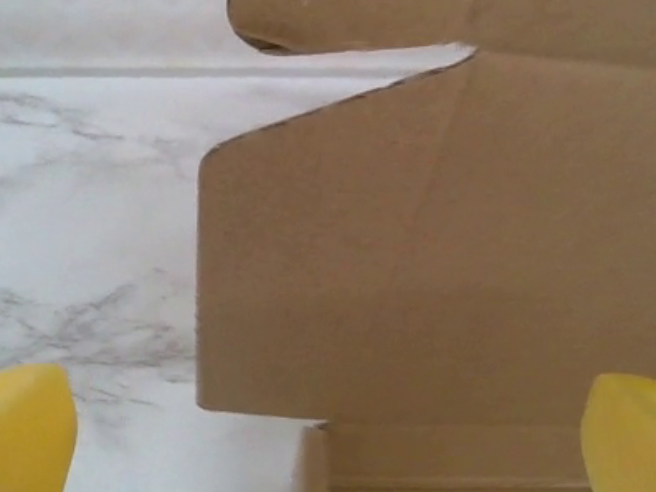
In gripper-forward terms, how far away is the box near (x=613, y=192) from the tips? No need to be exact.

6 centimetres

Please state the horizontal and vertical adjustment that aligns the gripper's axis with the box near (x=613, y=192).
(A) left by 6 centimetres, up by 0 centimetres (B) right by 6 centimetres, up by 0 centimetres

(B)

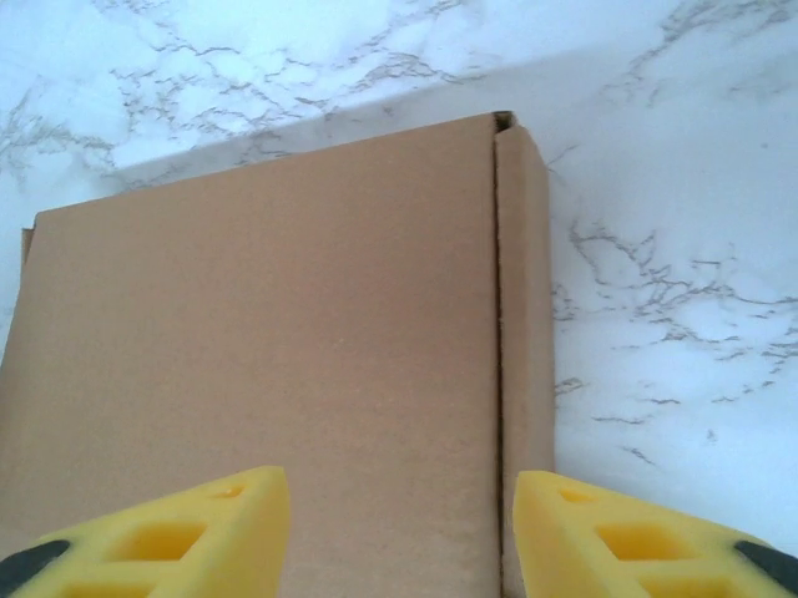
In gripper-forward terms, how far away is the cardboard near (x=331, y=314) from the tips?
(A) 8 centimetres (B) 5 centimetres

(A)

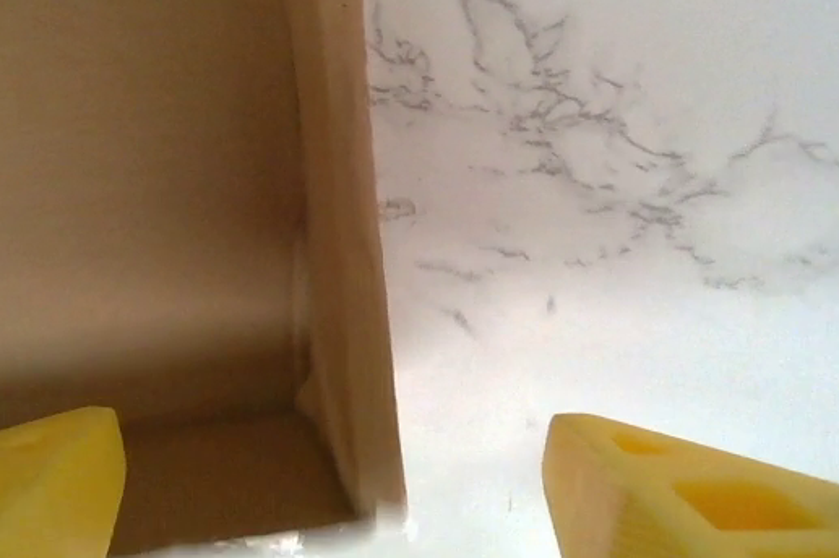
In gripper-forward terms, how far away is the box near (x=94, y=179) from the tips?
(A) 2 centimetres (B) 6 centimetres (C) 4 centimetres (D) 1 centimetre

(B)

